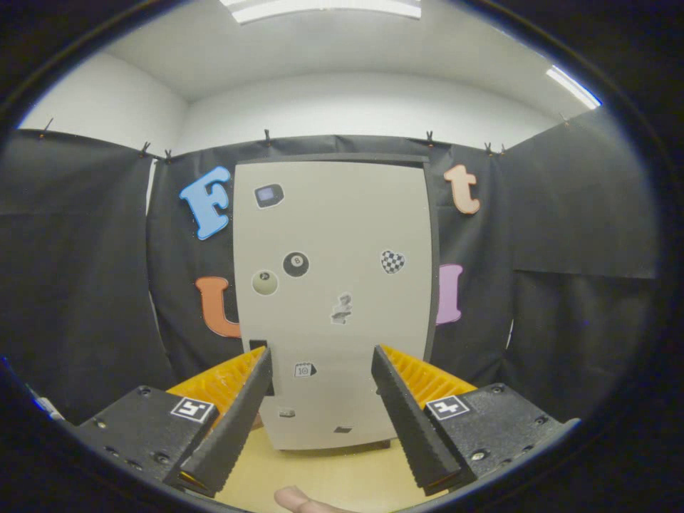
From the viewpoint of this photo, the spot at pixel [204, 326] is 84.4 centimeters away.
As the crow flies, the spot at pixel [155, 287] to the spot at pixel [283, 117] is 122.3 centimeters.
The spot at pixel [389, 140] is at a depth of 91.6 centimeters.
The range from the camera to the spot at pixel [293, 103] is 103.7 centimeters.
